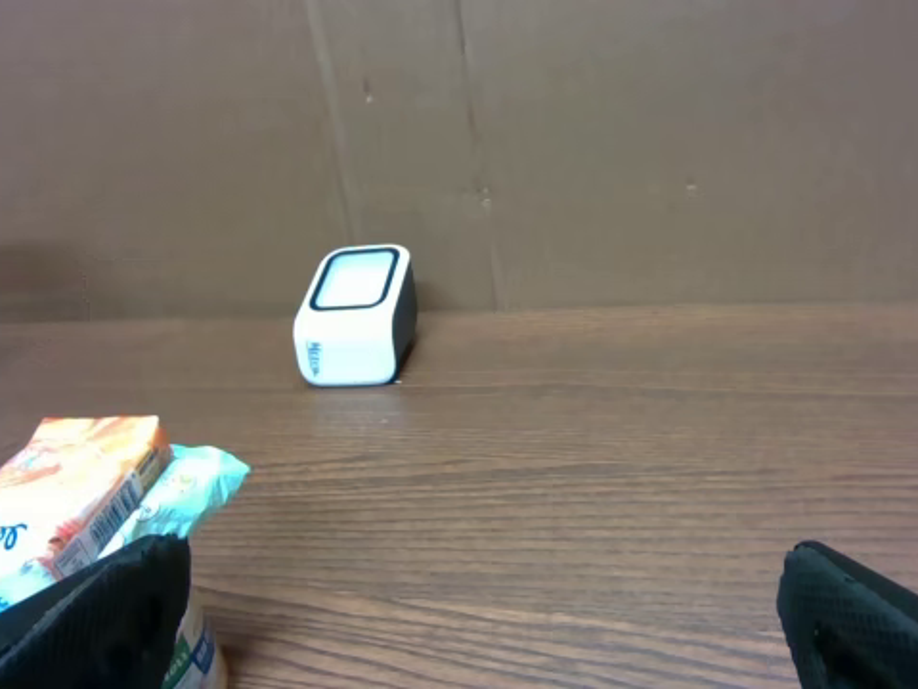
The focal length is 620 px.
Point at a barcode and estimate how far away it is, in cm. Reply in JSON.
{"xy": [106, 523], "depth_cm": 22.4}
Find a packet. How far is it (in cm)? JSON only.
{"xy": [25, 533], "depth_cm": 20.7}
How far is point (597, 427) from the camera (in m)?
0.440
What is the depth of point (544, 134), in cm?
57.0
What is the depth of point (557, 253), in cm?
61.7
